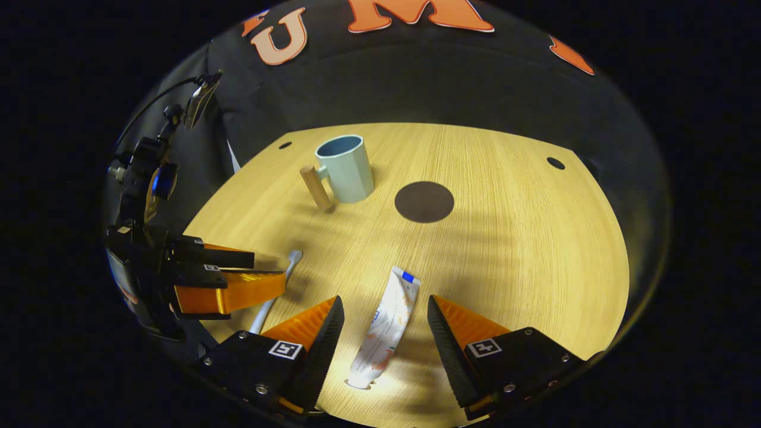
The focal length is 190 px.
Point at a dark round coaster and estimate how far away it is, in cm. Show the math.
Location: (424, 201)
Endpoints: (395, 202), (453, 202)
Span in pixels = 453 - 395 = 58 px
True span: about 9.7 cm
Depth = focal length * true span / span in pixels = 190 * 9.7 / 58 = 31.8 cm
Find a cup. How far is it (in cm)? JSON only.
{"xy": [334, 161], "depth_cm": 26.5}
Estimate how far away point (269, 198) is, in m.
0.395
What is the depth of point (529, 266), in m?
0.196
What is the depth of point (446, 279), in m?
0.216
